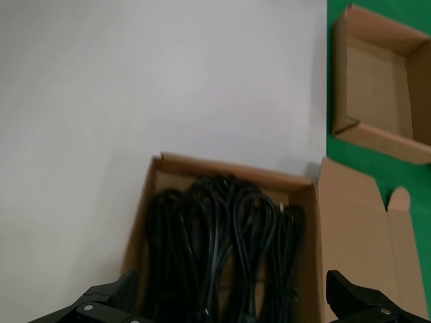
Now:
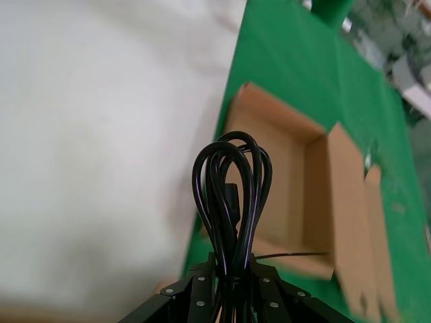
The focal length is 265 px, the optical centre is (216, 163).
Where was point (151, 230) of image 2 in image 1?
[300, 131]
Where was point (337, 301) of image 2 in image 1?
out of view
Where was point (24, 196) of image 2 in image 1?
[220, 112]
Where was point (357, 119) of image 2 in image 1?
out of view
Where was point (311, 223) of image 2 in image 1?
[421, 121]
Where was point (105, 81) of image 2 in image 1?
[240, 26]
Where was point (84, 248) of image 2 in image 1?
[263, 143]
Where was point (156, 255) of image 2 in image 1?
[307, 147]
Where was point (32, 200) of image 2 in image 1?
[225, 114]
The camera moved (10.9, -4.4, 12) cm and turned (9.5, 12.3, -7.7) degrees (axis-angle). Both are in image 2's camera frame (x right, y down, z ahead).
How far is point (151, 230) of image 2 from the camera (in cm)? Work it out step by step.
Match in image 1: (300, 131)
Lens distortion: small
With the camera's turn undone = (300, 131) rotated by (-9.5, -12.3, 7.7) degrees = (241, 183)
Parallax in x = 241 - 151 = 90 px
Pixels from centre = 241 - 216 = 25 px
Depth = (focal length * move right - pixels from centre * move ahead) / parallax = (265 * 10.9 - 25 * 12) / 90 = (2888.5 - 300) / 90 = 2588.5 / 90 = 28.8 cm
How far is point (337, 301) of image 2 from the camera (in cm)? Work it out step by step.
Match in image 1: out of view, so can't triangulate
Depth ≈ 39.9 cm
